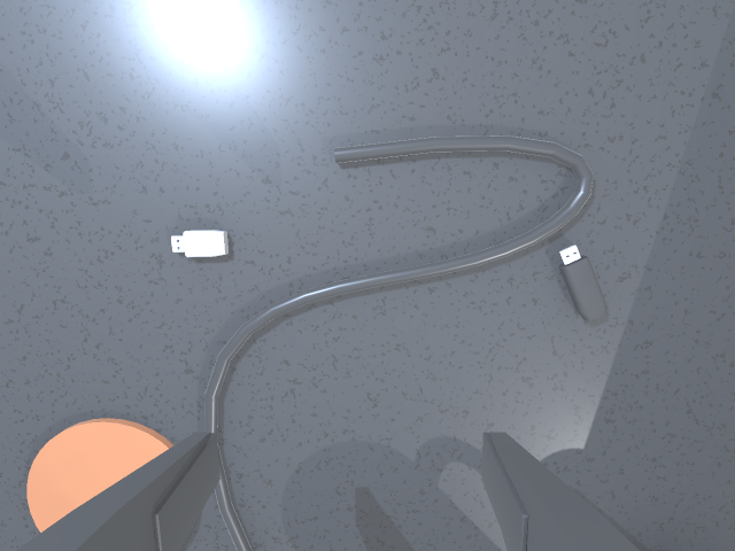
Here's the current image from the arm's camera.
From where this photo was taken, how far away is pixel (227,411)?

It's roughly 21.4 cm from the lens.

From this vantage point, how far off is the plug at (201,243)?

Roughly 19.4 cm.

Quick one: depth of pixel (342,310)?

Looks like 20.5 cm.

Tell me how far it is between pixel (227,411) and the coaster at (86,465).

Somewhere around 8.2 cm.

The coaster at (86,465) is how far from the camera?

I'd estimate 21.6 cm.

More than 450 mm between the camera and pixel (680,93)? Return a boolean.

false

